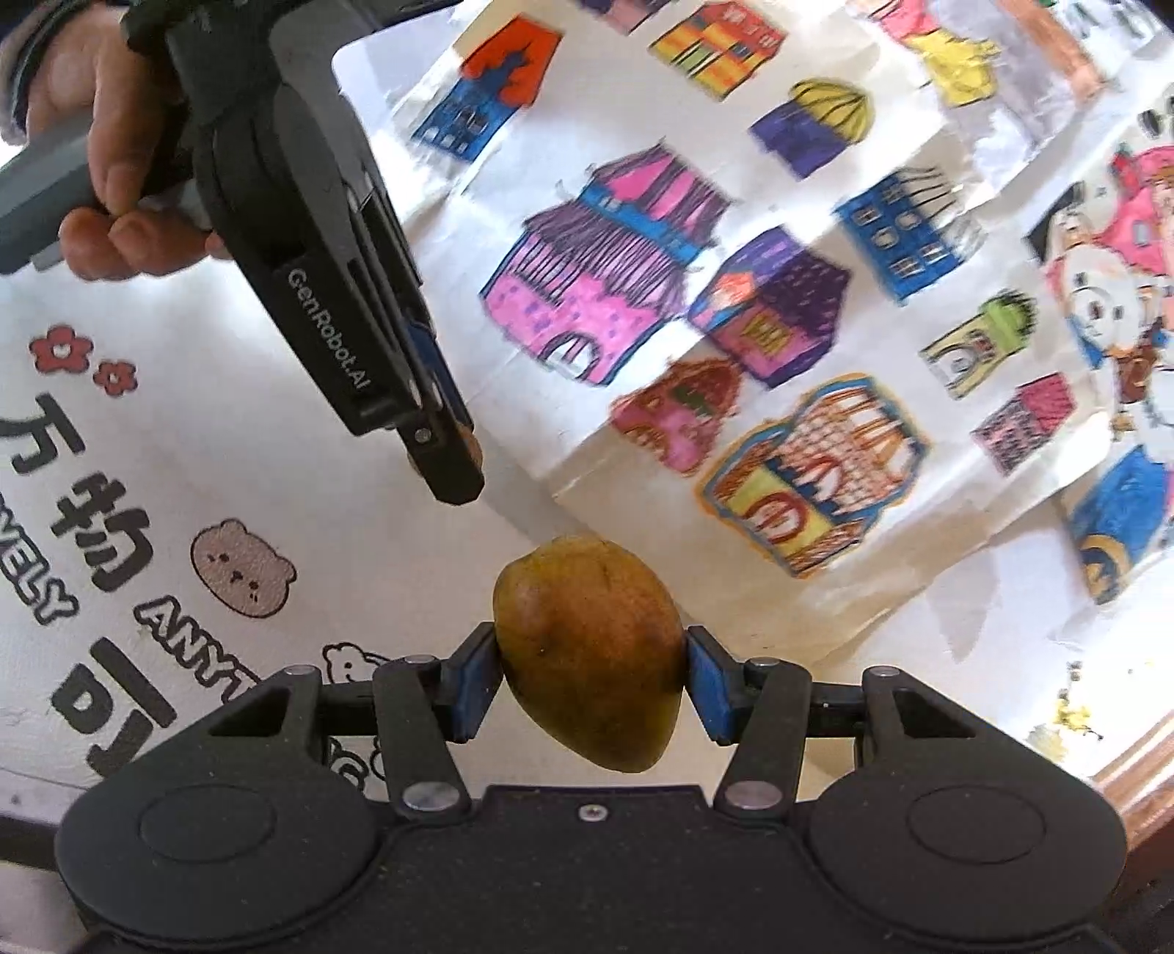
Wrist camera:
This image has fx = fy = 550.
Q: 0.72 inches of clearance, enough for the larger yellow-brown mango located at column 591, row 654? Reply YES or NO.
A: NO.
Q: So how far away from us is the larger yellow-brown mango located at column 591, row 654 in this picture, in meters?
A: 0.122 meters, roughly.
